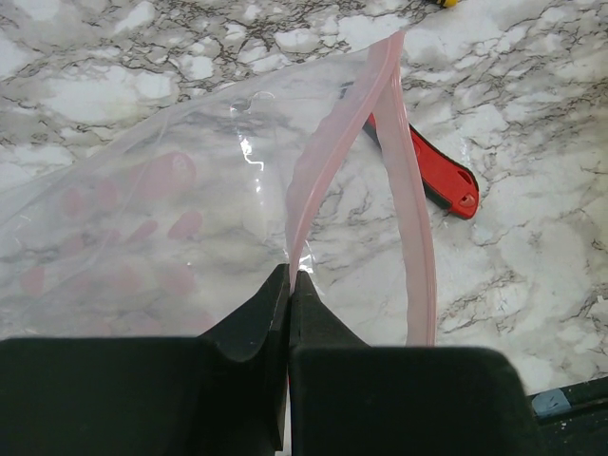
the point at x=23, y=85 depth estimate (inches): 13
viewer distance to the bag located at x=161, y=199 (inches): 13
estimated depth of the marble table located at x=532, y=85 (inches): 14
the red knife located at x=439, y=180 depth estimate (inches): 13
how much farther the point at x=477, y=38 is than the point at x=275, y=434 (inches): 10
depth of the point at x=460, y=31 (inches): 13
